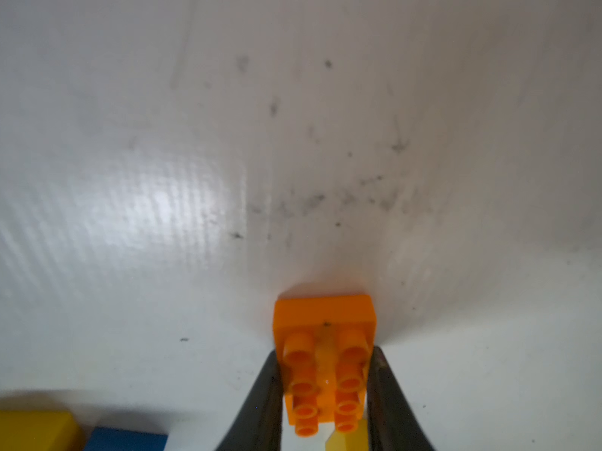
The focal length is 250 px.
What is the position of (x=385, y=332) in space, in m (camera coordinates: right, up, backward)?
(0.034, -0.039, -0.099)

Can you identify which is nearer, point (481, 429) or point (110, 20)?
point (110, 20)

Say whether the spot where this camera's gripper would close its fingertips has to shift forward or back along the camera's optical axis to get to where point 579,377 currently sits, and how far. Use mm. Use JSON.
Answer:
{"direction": "forward", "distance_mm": 38}

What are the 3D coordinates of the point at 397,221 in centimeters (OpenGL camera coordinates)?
(2.9, 0.1, -7.3)

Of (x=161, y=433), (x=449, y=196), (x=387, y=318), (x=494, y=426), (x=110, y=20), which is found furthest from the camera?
(x=494, y=426)

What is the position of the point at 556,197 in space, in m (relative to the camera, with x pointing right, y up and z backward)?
(0.078, 0.008, -0.072)

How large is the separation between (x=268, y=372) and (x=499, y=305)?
0.09 metres

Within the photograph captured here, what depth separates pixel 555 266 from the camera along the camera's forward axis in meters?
0.09

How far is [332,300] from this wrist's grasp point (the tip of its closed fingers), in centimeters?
2.9

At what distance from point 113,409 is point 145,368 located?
36 mm

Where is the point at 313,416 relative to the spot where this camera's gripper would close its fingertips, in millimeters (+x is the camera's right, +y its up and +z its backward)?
(-2, -21, -5)

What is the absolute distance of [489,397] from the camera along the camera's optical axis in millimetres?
136

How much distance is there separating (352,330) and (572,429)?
0.23m

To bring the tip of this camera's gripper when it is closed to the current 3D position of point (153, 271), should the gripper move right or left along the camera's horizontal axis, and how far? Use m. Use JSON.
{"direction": "left", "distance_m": 0.050}

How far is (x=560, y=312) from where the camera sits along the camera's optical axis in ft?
0.33

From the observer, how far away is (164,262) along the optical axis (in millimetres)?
75

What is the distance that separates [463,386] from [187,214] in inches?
6.05

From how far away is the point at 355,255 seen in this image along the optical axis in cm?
7.8

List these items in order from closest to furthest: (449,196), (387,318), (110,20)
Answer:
(110,20) → (449,196) → (387,318)

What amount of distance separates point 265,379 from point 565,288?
11.9 centimetres

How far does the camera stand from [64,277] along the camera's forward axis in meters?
0.07

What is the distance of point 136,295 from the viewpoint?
0.268 ft

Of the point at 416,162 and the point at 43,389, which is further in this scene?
the point at 43,389

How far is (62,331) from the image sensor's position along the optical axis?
88 millimetres

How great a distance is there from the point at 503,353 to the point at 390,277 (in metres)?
0.09

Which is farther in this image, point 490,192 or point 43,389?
point 43,389

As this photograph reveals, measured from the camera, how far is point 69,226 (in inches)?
2.60
